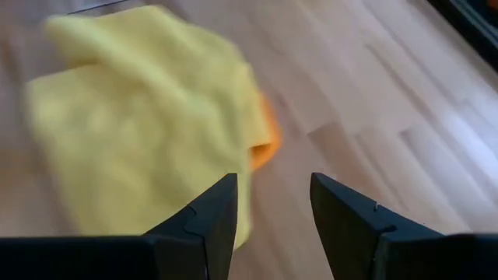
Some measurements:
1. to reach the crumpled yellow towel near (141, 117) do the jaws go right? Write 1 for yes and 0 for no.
0
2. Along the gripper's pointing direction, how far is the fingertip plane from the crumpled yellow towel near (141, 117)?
77 millimeters
